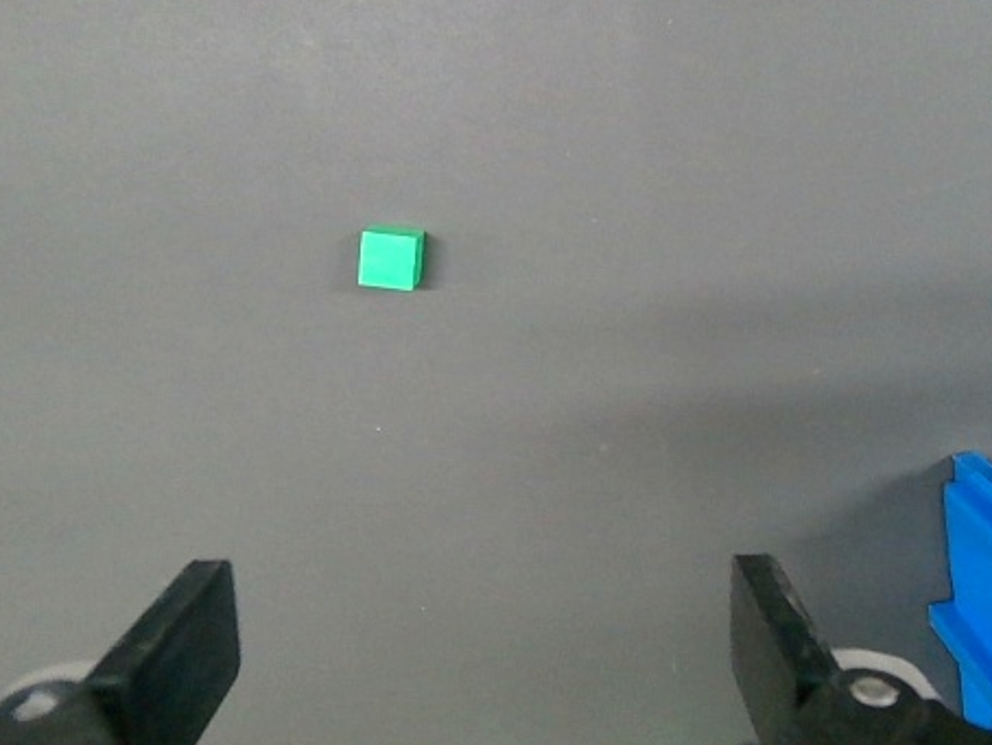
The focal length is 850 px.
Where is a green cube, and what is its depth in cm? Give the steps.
Location: (390, 250)
Edge pixels: (359, 255), (422, 259)
Size in the image = √((422 − 359)² + (259 − 255)²) = 63 px
Physical size ≈ 4.3 cm
Depth = focal length × physical size / size in the image = 850 × 4.3 / 63 = 58.0 cm
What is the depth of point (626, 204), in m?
0.568
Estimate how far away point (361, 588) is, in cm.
62.8
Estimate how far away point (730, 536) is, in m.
0.615
